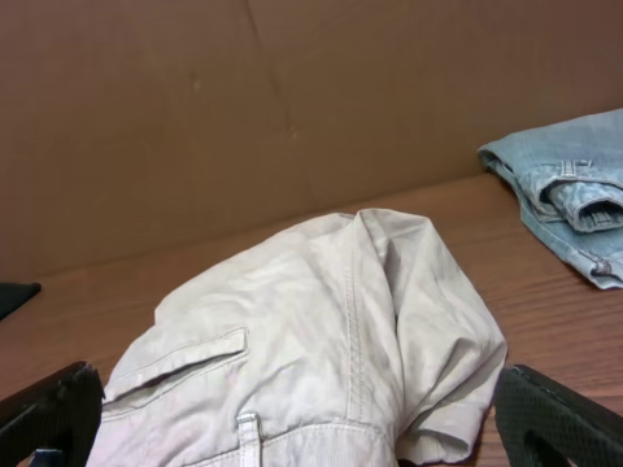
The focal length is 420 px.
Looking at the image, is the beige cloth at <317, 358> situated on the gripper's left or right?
The side of the gripper that the beige cloth at <317, 358> is on is the right.
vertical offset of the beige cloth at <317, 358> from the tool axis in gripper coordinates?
The gripper's vertical error to the beige cloth at <317, 358>, expressed in its own frame, is 95 mm down.
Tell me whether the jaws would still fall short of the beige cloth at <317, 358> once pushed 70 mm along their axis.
yes
